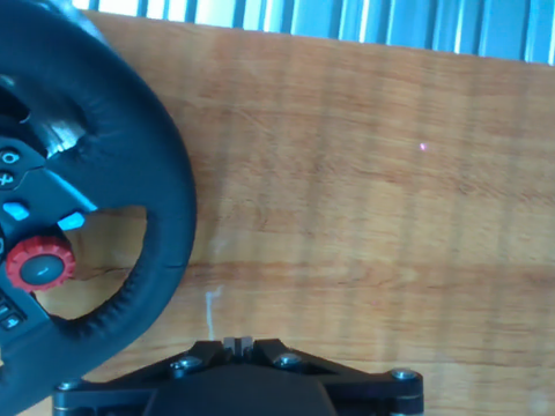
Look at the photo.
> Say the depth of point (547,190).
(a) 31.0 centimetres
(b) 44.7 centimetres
b
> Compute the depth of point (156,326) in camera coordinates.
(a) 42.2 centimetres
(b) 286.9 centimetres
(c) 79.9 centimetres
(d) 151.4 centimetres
a
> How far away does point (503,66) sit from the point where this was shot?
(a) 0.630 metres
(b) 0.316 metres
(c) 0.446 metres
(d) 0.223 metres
c
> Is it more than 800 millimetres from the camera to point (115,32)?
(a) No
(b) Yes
a
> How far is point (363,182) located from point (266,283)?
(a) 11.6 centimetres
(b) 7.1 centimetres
a
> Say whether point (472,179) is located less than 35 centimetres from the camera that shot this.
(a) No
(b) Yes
a
